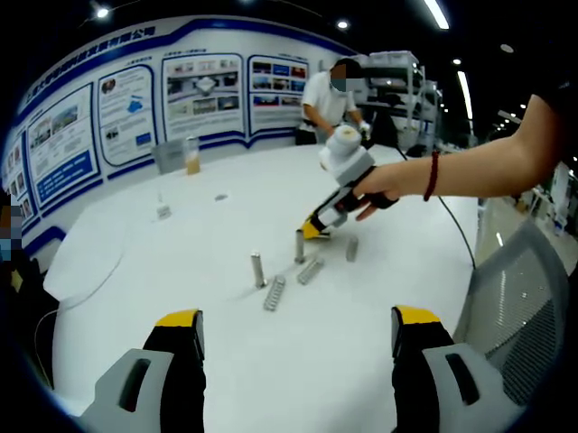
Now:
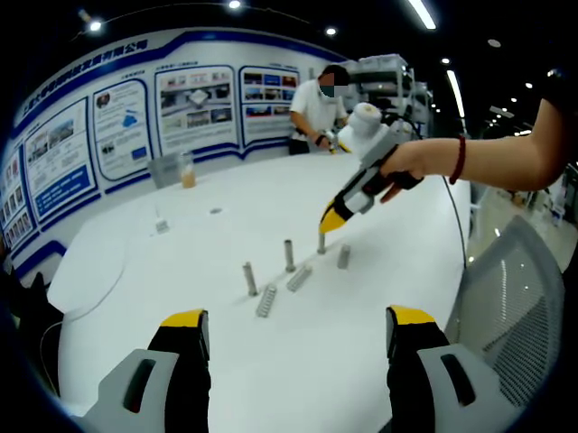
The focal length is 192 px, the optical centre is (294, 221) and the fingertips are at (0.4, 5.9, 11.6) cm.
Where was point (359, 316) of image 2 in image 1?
[367, 313]
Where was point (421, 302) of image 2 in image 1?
[430, 301]
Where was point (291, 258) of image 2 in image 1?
[301, 249]
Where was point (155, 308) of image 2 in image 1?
[155, 300]
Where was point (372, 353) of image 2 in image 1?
[377, 350]
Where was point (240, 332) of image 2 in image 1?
[245, 326]
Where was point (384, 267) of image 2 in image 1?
[393, 263]
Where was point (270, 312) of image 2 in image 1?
[277, 305]
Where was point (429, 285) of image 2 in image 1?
[438, 284]
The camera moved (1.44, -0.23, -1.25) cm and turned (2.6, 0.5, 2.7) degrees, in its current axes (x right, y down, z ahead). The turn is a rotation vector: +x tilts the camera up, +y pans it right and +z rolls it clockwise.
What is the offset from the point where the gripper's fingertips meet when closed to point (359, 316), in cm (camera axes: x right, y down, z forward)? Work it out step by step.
Match in image 1: (367, 313)
Lens distortion: too large to triangulate
Depth by eye: about 22.2 cm
Right of the camera: about 8.8 cm
Down from the camera: about 12.6 cm
From the fingertips = (right, down, depth) - fingertips = (8.8, 12.6, 22.2) - (0.4, 5.9, 11.6) = (8.4, 6.7, 10.6) cm
Between the fingers? no
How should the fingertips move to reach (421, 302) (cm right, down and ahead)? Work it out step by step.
Match in image 1: (430, 301)
Lens distortion: too large to triangulate
Depth by eye: about 22.0 cm
Right of the camera: about 18.9 cm
Down from the camera: about 12.1 cm
From the fingertips = (right, down, depth) - fingertips = (18.9, 12.1, 22.0) - (0.4, 5.9, 11.6) = (18.5, 6.2, 10.4) cm
Between the fingers? no
